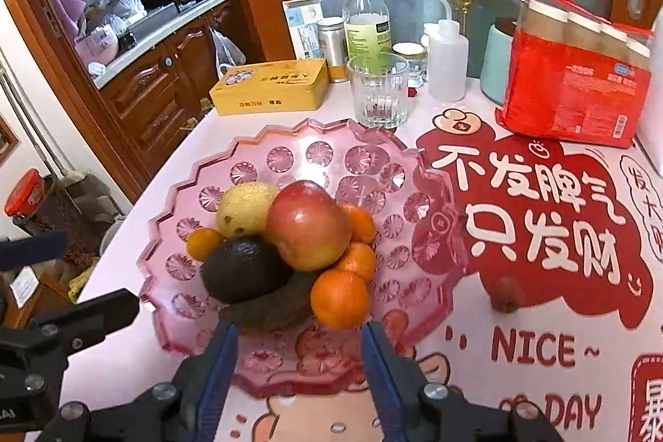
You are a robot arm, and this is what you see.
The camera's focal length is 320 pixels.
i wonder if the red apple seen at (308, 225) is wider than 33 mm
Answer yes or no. yes
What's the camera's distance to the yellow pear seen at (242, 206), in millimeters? 269 mm
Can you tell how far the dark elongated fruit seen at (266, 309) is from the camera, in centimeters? 24.6 cm
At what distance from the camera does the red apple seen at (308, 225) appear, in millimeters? 226 mm
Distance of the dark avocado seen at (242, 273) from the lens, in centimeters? 25.1 cm
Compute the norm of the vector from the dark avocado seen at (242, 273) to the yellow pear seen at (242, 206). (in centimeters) 5.8 cm
